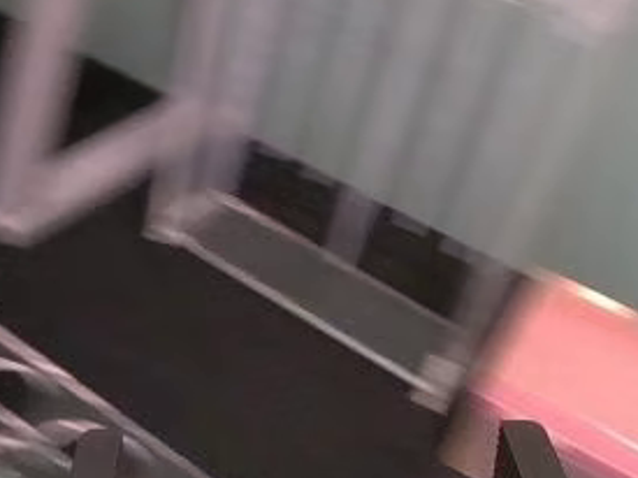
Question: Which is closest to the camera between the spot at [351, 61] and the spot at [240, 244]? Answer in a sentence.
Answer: That's the spot at [240, 244].

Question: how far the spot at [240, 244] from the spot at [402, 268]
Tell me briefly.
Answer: Straight line: 91 mm.

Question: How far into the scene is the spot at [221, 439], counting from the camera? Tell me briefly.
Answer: 358 mm from the camera.

